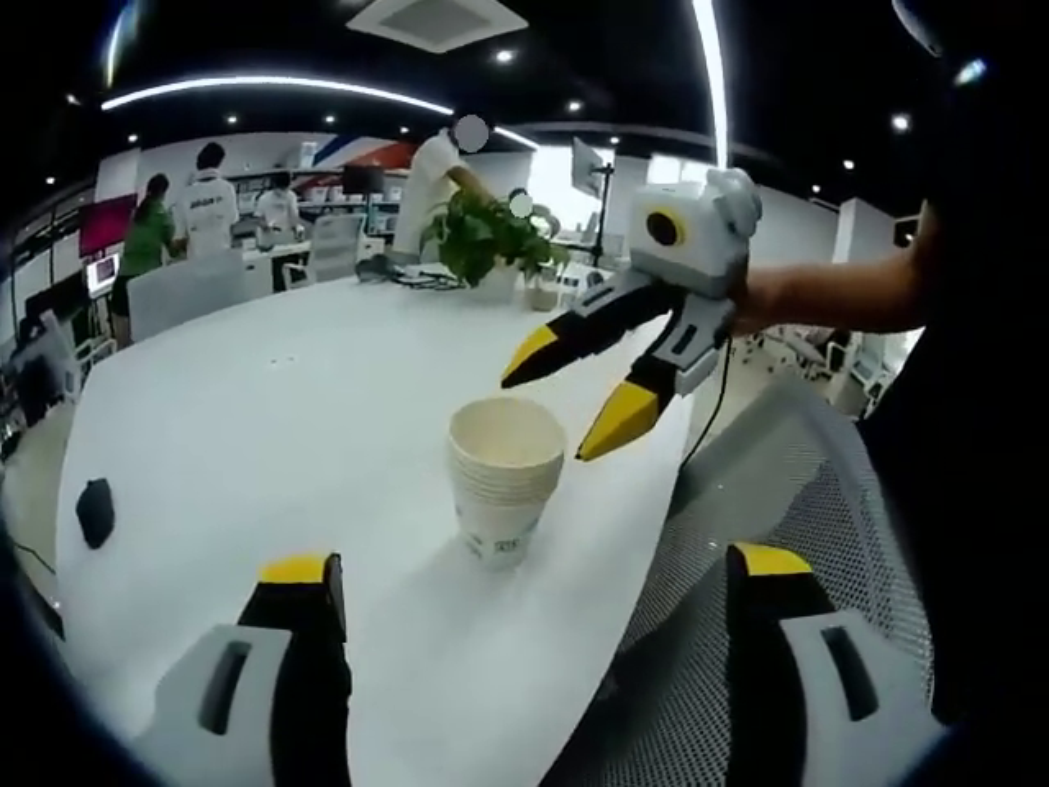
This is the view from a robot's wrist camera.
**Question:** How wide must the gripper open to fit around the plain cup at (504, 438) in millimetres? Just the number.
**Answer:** 62

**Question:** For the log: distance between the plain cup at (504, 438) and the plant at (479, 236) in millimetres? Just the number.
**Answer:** 668

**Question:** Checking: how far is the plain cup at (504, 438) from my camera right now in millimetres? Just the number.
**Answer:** 234

